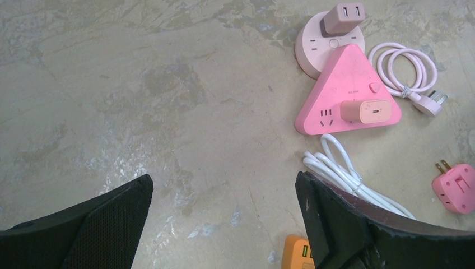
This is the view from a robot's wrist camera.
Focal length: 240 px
If the pink plug at (454, 184) is nudged a bit to the right in the camera view, does the horizontal gap between it and the pink square adapter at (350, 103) shrink?
no
Which way should the pink square adapter be pushed to move it toward the middle of the photo, left or right?
left
In a mirrored copy of the camera image, which side of the small plug at (428, 105) would the orange power strip appear on: right or left?
right
Which side of the small plug at (428, 105) is the inner side, facing the orange power strip, in the image, right or left?
left
If the robot must leave behind whichever item appears nearer the top of the photo, which of the pink plug at (454, 184) or the orange power strip does it take?
the orange power strip
